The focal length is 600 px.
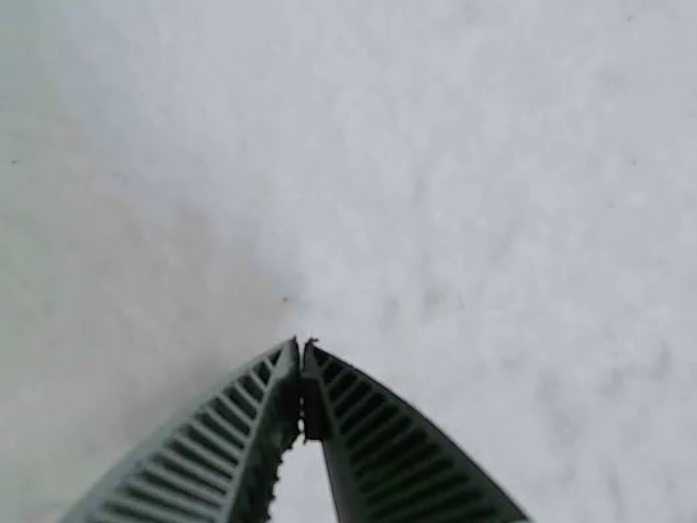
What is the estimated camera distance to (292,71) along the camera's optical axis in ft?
0.460

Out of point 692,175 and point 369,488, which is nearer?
point 369,488

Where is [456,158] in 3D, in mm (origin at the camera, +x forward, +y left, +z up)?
(141, -25, 24)

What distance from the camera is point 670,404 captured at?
0.141 meters

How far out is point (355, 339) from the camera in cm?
14.0

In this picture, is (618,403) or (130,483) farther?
(618,403)

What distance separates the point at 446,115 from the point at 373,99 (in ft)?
0.056

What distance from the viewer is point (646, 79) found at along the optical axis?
14.1cm

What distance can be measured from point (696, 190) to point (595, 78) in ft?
0.114

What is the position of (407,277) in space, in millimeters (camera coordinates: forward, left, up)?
(141, -14, -4)

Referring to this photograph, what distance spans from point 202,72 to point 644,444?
133 mm

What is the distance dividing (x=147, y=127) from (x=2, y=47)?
3.9 centimetres

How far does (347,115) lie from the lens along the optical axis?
0.461 feet

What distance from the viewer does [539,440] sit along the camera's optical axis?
0.462ft

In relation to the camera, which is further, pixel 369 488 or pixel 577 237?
pixel 577 237

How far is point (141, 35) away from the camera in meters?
0.140

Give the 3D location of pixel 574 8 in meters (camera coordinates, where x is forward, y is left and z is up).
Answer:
(0.141, -0.052, 0.058)

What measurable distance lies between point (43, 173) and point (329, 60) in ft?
0.235

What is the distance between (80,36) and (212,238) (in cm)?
5.6

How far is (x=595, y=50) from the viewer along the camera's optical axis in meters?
0.141

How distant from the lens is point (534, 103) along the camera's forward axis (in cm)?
14.1
